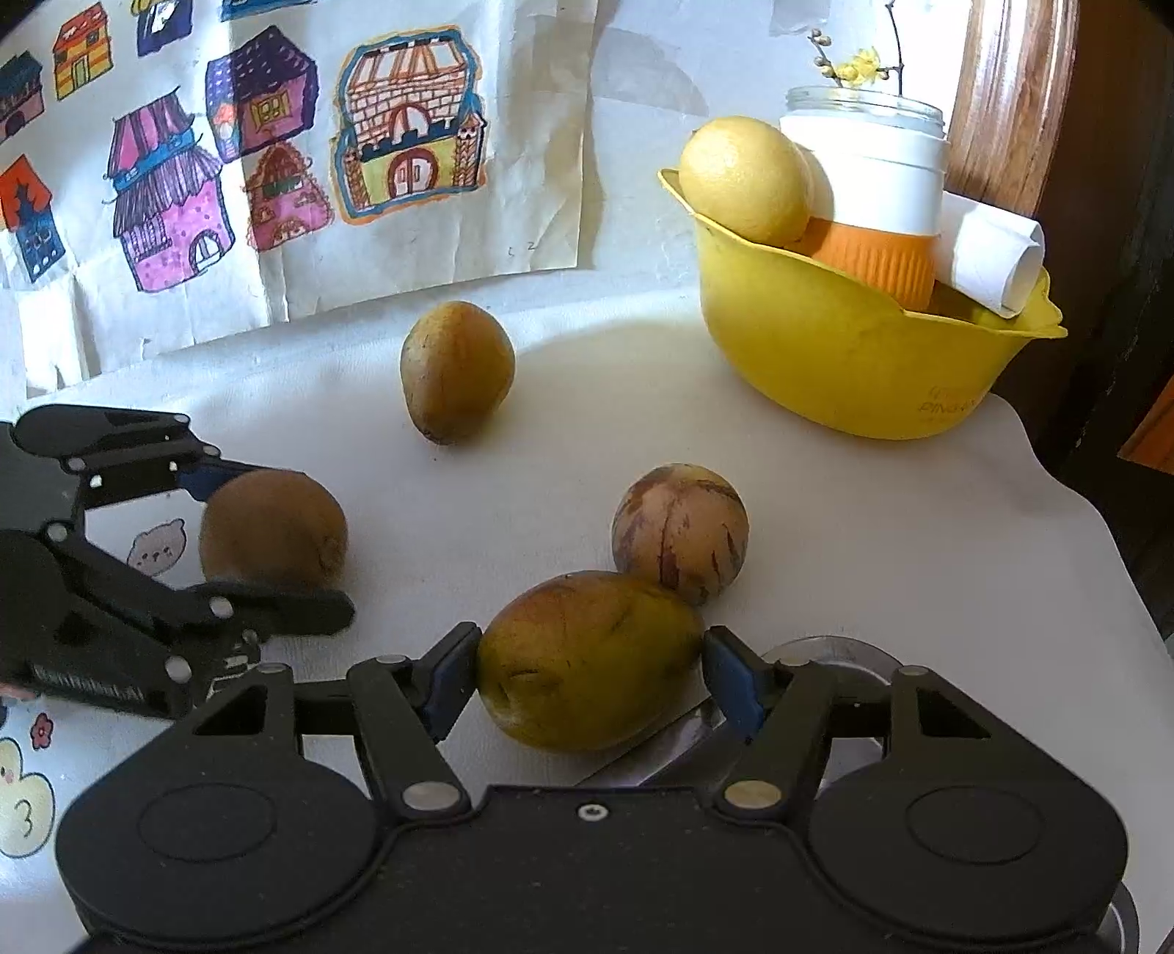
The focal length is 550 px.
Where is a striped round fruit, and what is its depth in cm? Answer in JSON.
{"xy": [681, 533], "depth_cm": 16.7}
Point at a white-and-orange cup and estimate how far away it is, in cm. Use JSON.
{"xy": [874, 213], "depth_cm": 18.5}
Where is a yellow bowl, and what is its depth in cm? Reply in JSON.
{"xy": [844, 368], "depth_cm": 20.4}
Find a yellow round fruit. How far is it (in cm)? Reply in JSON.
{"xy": [745, 180], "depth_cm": 17.6}
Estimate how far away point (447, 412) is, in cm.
22.4
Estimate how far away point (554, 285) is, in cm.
32.1
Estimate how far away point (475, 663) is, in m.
0.13
